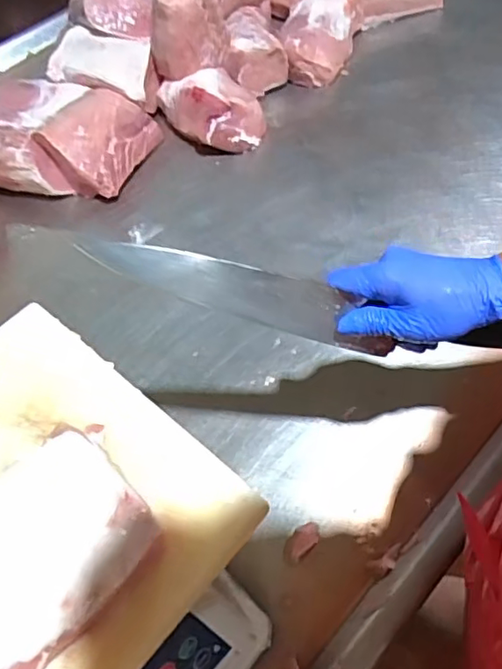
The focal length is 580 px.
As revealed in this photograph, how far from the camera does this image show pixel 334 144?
892 millimetres

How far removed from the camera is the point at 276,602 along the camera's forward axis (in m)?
0.578

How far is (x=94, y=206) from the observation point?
0.921 m

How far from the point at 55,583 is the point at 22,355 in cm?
22.3

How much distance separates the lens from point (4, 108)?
0.995 m

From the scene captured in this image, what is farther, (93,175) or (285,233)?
(93,175)

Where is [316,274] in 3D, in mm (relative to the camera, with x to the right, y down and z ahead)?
(92, -83, 783)

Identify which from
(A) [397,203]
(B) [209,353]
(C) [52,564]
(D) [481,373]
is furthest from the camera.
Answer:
(A) [397,203]

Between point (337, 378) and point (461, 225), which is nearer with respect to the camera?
point (337, 378)

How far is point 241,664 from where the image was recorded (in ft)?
1.711

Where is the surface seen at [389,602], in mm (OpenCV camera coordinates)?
(127, 241, 527)

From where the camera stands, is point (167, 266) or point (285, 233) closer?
point (167, 266)

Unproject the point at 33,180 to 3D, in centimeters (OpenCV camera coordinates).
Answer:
(-30.7, -22.9, 90.4)

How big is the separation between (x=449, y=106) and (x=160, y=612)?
82.5cm

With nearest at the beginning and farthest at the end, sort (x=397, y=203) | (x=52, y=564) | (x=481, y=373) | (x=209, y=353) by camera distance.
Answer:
1. (x=52, y=564)
2. (x=481, y=373)
3. (x=209, y=353)
4. (x=397, y=203)

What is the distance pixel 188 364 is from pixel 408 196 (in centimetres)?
38.9

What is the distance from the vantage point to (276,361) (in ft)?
2.313

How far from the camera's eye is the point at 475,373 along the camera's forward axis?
0.645 m

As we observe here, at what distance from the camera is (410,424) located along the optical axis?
2.089 feet

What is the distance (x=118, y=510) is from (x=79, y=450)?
0.057 metres

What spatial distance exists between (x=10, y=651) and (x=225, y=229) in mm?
566

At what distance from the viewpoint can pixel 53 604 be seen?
40.2 cm

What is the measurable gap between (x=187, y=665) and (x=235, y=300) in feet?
0.962
